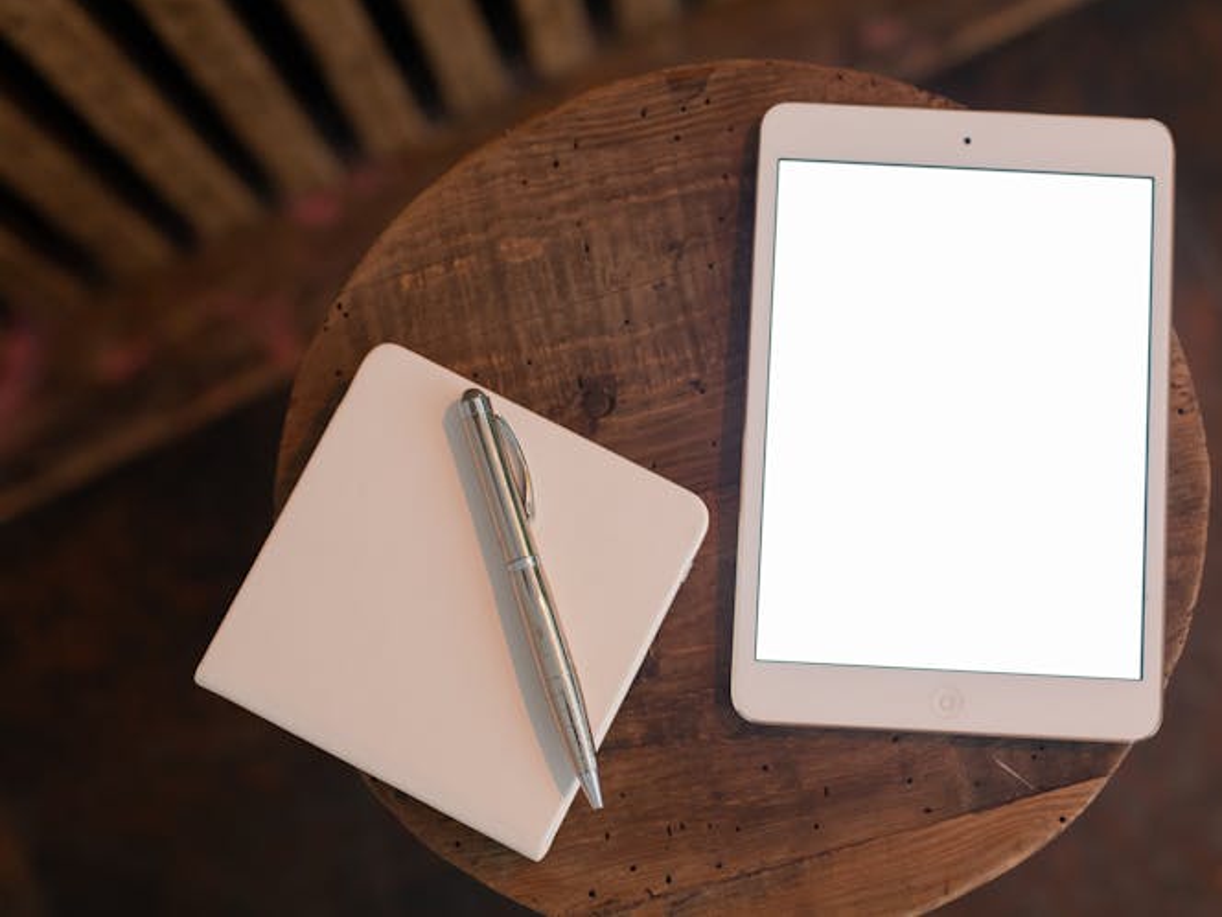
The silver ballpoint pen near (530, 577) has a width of 1.0 centimeters.
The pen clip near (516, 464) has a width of 0.6 centimeters.
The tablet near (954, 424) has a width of 13.6 centimeters.
